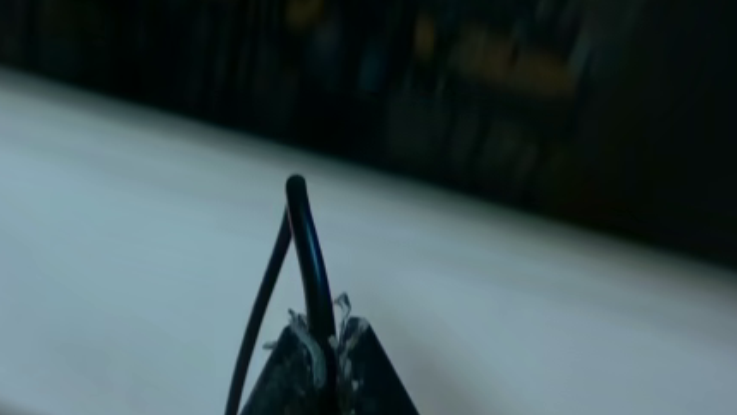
Report the depth value at pixel (50, 230).
A: 47 cm
B: 30 cm
C: 74 cm
A
How far is pixel (79, 102) from me, looking through this camera?
A: 12 cm
B: 45 cm
C: 89 cm
D: 23 cm
B
How much distance separates the camera from pixel (398, 369)?
A: 51 cm
B: 25 cm
A
For this photo, is pixel (659, 170) or pixel (120, 177) closer to the camera?
A: pixel (659, 170)
B: pixel (120, 177)
B
Pixel (700, 328) and pixel (189, 376): which one is nearer to the camera?
A: pixel (189, 376)
B: pixel (700, 328)
B
how far is it pixel (398, 369) to pixel (189, 376)
A: 33 cm
B: 13 cm
C: 21 cm
C
